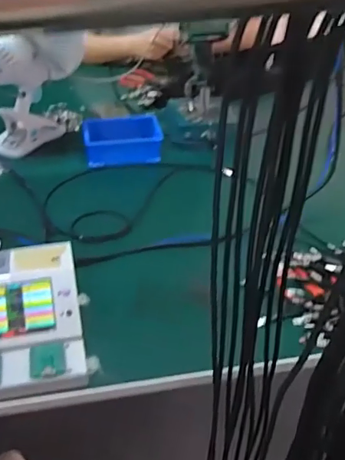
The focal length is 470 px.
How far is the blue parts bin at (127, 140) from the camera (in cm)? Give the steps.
Endpoints: (84, 144), (164, 137)
Physical size ≈ 16.0 cm
Size in pixels = √((164 - 84)² + (144 - 137)²) = 80 px
Distance = focal length · physical size / size in pixels = 470 · 16.0 / 80 = 94.0 cm
